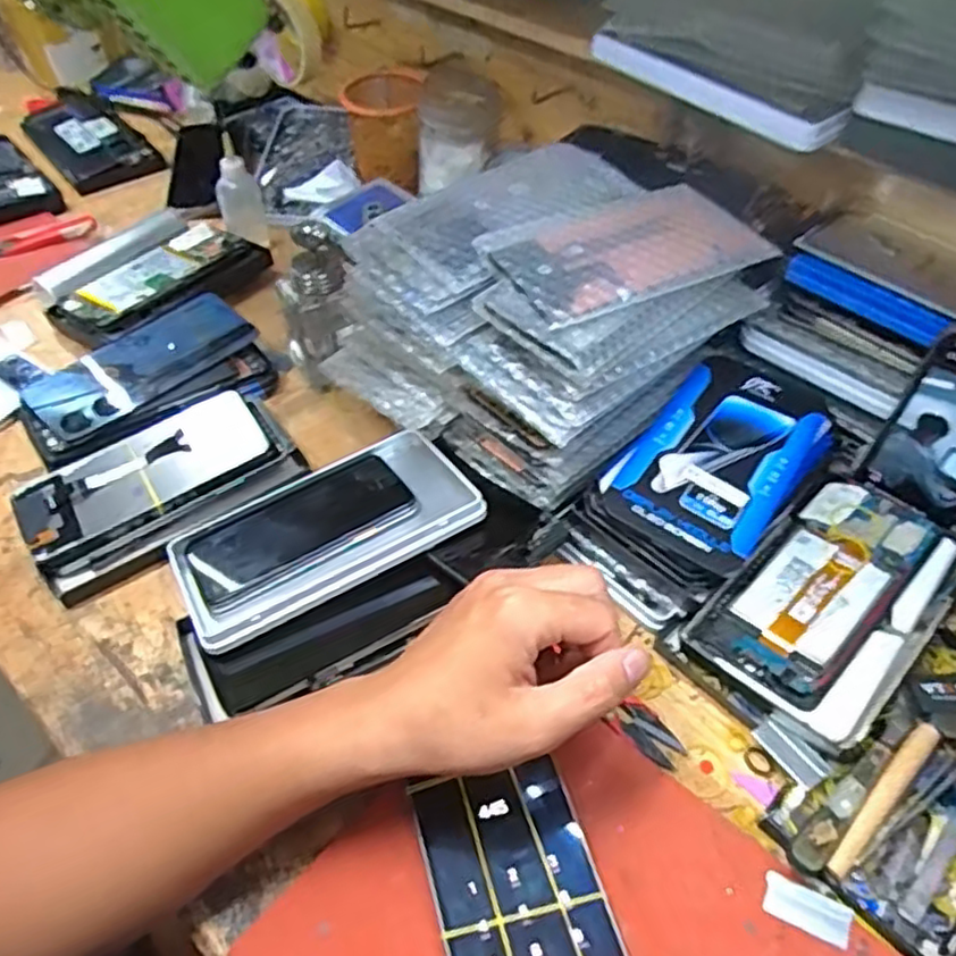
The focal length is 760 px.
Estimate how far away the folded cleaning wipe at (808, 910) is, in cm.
36.5
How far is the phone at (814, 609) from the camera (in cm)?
45.3
